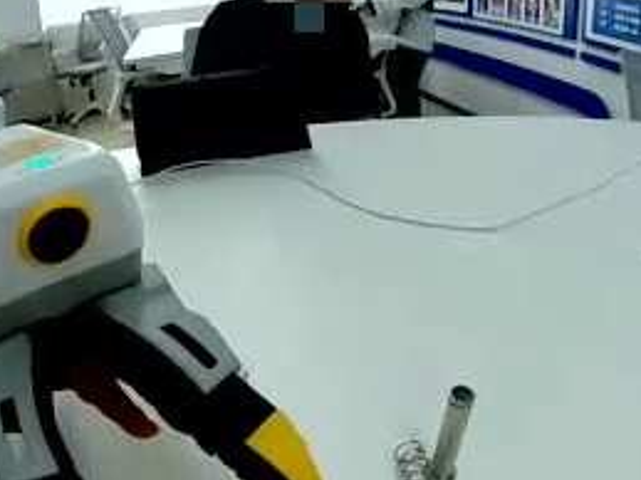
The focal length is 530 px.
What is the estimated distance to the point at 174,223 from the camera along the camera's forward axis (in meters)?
0.498

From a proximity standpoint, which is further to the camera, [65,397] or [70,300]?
[65,397]

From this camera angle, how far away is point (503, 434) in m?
0.262

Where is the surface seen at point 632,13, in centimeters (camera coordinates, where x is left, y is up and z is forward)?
(-157.6, 117.8, 211.3)

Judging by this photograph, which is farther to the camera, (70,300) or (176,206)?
(176,206)

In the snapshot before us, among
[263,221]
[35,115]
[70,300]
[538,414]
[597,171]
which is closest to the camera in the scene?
[70,300]

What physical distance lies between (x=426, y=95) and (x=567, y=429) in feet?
14.972

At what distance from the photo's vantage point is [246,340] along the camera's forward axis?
1.105 feet

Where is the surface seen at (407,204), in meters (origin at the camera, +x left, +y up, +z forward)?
(-0.089, 0.038, 0.534)

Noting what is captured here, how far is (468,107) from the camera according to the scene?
153.56 inches

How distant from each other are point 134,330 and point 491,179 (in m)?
0.518

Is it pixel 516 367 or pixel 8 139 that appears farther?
pixel 516 367

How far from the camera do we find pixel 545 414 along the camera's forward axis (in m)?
0.274

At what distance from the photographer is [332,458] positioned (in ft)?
0.818

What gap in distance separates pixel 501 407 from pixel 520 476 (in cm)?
5.1

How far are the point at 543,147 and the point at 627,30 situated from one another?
6.957 feet

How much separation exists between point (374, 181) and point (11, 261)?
1.556 feet

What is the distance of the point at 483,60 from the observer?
140.38 inches

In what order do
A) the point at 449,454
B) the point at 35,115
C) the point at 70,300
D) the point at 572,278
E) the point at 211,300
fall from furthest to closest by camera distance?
the point at 35,115 → the point at 572,278 → the point at 211,300 → the point at 449,454 → the point at 70,300

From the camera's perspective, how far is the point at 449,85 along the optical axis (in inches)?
161.86

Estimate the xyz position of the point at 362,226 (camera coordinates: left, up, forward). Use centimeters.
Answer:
(-3.9, 1.3, 48.8)

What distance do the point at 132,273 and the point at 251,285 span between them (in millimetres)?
202

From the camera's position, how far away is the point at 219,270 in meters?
0.416
